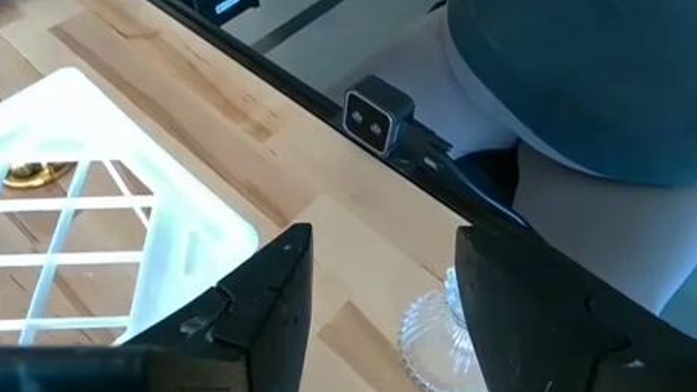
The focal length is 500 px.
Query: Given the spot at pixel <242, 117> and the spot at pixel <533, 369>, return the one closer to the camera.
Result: spot at pixel <533, 369>
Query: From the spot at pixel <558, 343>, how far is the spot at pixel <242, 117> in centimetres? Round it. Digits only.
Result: 39
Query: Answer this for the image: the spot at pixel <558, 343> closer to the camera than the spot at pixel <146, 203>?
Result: Yes
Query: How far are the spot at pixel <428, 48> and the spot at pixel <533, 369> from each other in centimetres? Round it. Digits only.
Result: 70
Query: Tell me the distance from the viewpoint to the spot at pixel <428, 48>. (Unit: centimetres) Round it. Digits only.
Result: 72
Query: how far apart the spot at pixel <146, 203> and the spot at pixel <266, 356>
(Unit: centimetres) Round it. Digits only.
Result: 16
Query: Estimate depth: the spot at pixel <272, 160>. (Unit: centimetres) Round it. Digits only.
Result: 40
